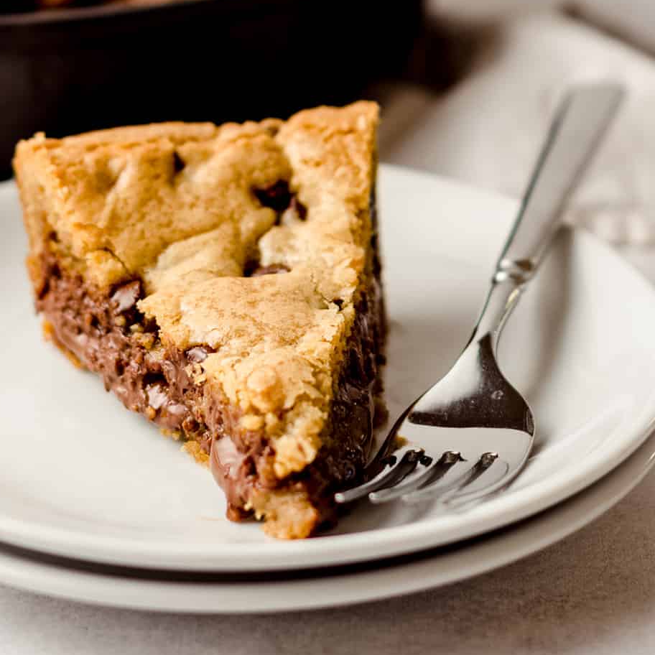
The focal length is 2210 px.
If you stretched a string from the triangular cake slice near [222, 293] straight to the silver fork near [475, 387], how long would it be? ~6.4 cm
Before I do anything, I need to know how wide the silver fork near [475, 387] is. ~2.2 cm
I'm curious how wide the triangular cake slice near [222, 293] is. ~10.4 cm
Depth reading at the triangular cake slice near [222, 293]? ~52.2 cm
What's the camera's distance to the silver fork near [475, 387]? ~52.5 cm
Camera distance of the fork handle near [549, 194]? ~60.4 cm
